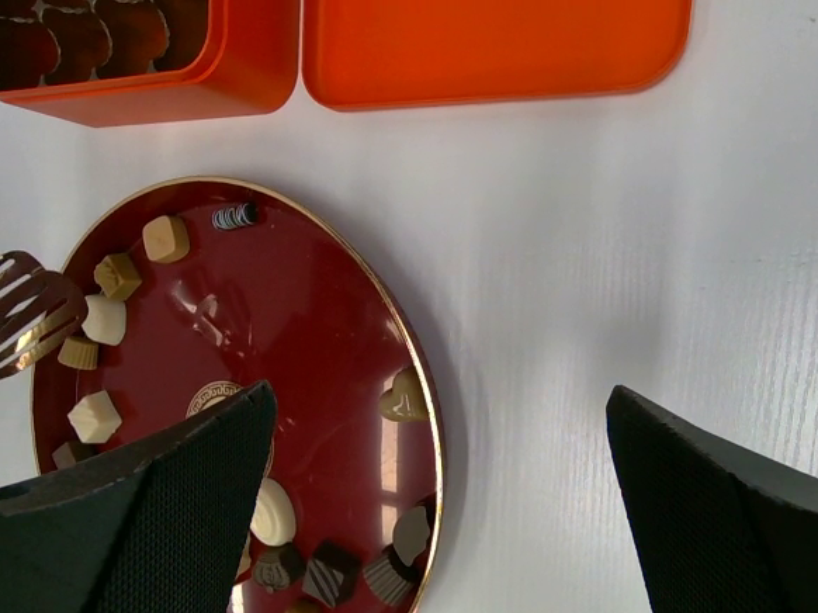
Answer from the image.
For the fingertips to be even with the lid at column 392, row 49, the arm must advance 20.0 centimeters.
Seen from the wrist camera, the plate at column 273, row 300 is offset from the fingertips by 9.7 centimeters to the left.
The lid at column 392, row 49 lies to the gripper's left.
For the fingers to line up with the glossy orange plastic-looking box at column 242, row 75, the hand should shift 10.0 centimeters to the left.
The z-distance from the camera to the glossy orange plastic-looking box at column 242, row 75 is 27.0 centimeters.
